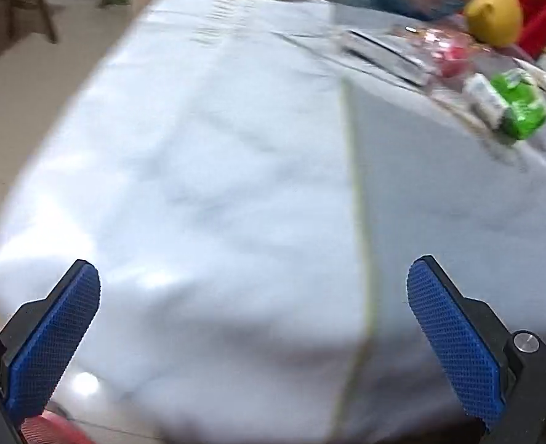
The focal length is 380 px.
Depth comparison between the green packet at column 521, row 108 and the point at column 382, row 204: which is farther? the green packet at column 521, row 108
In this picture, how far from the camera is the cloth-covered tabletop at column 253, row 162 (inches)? ~9.8 in
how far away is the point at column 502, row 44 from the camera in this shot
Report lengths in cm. ~59.6 cm
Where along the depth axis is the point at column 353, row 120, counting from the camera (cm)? ~30.8 cm
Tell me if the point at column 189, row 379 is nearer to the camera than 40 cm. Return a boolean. true
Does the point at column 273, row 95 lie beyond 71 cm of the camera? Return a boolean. false
